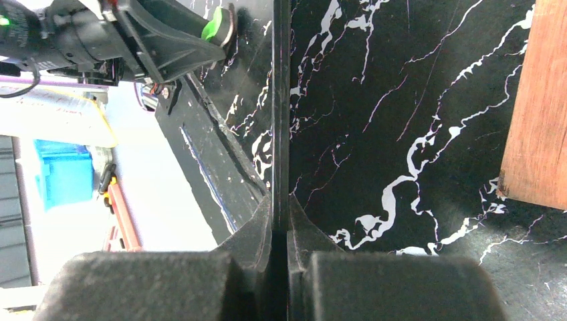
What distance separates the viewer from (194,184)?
1.511 feet

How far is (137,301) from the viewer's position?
31 millimetres

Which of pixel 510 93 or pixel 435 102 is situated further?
pixel 435 102

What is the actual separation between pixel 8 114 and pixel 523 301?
37.00 inches

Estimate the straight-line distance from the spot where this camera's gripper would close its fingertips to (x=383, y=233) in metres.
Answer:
0.127

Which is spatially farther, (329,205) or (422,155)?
(329,205)

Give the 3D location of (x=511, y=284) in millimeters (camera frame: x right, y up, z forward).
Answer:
(138, -74, 174)

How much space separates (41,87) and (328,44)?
94.3 cm

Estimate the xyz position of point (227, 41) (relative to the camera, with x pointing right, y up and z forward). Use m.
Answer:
(-0.068, 0.146, 0.346)

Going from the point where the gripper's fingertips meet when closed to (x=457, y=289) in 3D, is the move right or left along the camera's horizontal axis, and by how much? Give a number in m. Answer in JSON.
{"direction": "right", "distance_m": 0.027}

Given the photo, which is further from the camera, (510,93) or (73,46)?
(73,46)

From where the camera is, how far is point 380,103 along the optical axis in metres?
0.224

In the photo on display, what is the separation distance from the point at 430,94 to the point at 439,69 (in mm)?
17

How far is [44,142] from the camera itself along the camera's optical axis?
2.492 ft

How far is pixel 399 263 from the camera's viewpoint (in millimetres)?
34

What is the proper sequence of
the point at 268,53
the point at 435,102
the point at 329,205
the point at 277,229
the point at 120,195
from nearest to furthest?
the point at 277,229, the point at 435,102, the point at 329,205, the point at 268,53, the point at 120,195

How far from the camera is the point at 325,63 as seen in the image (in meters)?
0.258

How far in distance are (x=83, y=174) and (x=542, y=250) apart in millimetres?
935

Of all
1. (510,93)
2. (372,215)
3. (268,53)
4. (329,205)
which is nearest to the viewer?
(510,93)

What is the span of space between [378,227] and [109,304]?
229mm

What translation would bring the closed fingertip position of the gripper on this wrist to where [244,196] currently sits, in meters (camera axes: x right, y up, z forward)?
(-0.043, -0.025, 0.222)

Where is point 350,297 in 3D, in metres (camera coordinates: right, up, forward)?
(0.007, -0.015, 0.031)

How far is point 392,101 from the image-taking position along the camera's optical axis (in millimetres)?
217

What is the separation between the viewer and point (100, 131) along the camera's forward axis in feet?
2.542

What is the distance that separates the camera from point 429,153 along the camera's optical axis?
20.1 cm

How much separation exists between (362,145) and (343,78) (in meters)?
0.059

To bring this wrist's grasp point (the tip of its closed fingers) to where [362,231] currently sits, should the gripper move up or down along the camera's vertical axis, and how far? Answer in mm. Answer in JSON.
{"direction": "down", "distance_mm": 41}
